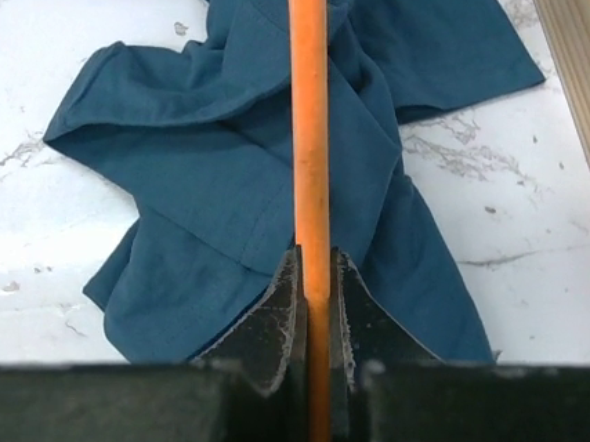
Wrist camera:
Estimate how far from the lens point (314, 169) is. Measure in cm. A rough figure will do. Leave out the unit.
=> 10
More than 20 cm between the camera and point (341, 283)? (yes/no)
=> no
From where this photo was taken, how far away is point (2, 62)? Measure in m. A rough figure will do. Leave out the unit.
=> 0.33
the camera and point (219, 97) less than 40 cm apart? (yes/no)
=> yes
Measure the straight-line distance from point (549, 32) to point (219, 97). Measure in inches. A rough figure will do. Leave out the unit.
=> 9
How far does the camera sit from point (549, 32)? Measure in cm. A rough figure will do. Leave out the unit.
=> 35
